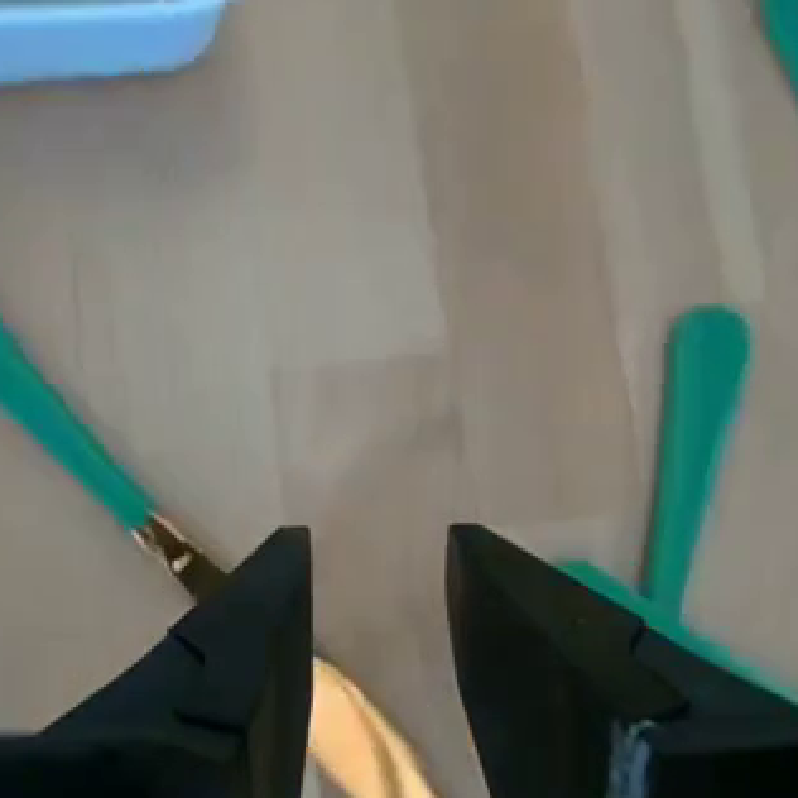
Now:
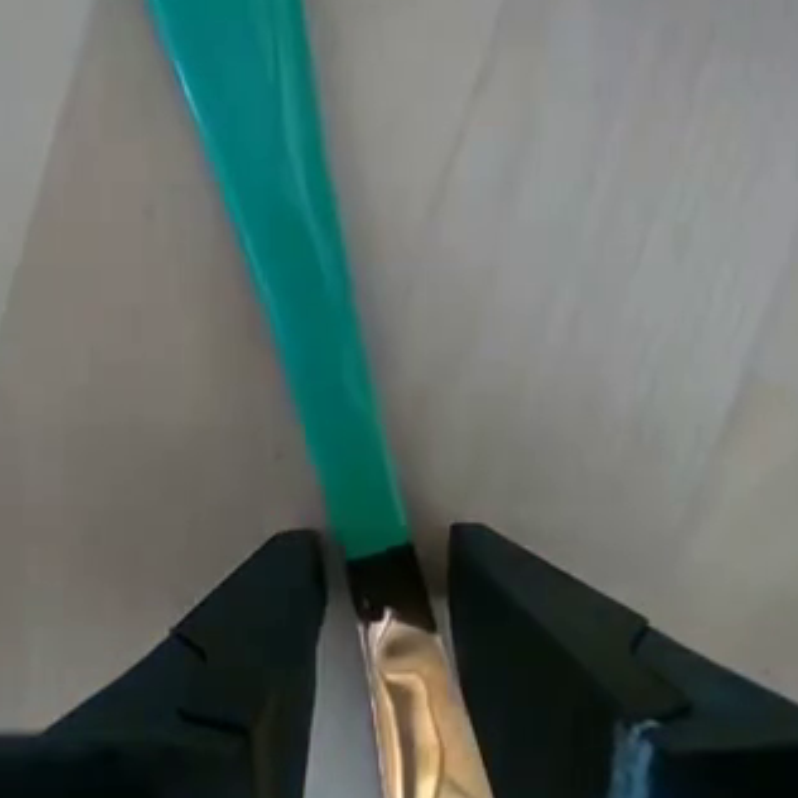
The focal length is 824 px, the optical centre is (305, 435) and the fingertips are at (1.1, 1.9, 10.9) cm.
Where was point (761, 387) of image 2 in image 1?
[282, 373]
